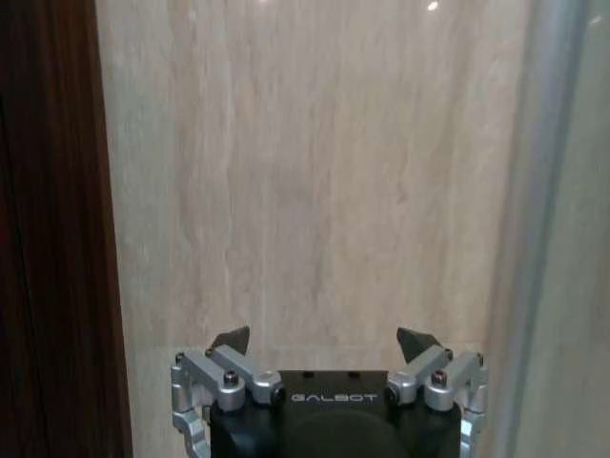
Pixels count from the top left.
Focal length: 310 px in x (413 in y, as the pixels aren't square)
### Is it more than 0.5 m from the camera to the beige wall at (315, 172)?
no

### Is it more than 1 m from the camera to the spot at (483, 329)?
no

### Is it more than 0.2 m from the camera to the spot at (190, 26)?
yes

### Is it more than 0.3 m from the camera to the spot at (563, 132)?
yes

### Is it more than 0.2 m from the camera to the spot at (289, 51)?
yes

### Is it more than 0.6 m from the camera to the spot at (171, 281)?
no

